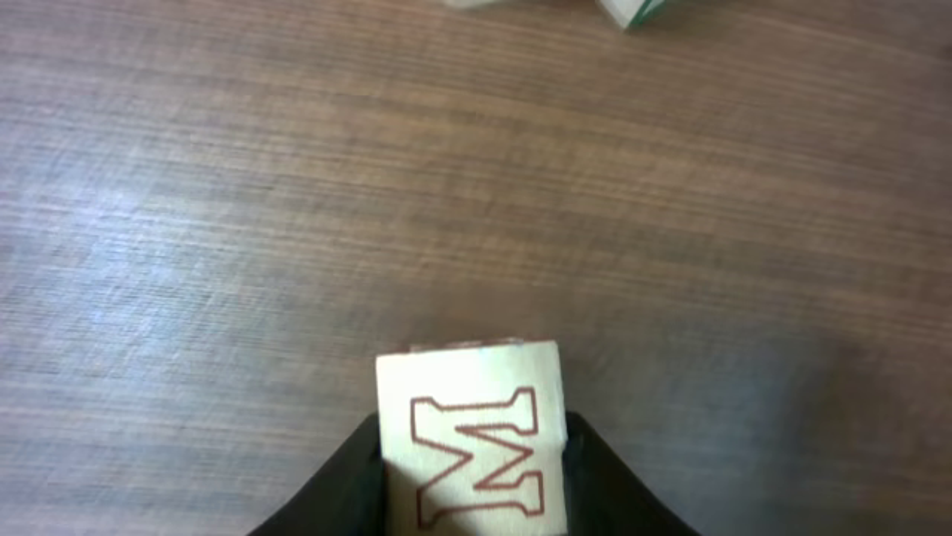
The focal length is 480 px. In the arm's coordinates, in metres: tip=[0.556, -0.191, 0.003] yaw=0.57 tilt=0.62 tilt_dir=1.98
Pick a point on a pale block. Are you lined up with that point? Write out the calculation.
Pale block: pixel (470, 402)
Going straight down, the gripper lands at: (471, 440)
Offset right in the image ≈ -0.002 m
Offset up in the image ≈ 0.010 m
Image right, in the arm's axes = (cos(yaw), sin(yaw)) = (cos(0.57), sin(0.57)) = (0.842, 0.540)
Image up, in the arm's axes = (-sin(yaw), cos(yaw)) = (-0.540, 0.842)
Move = offset right * image right + offset up * image up = -0.002 * (0.842, 0.540) + 0.010 * (-0.540, 0.842) = (-0.007, 0.007) m
Goal = tip + move = (0.556, -0.191) + (-0.007, 0.007) = (0.549, -0.184) m
Distance to move = sqrt((-0.007)^2 + 0.007^2) = 0.010 m
Lined up (within 0.02 m)? 0.010 < 0.02, so yes
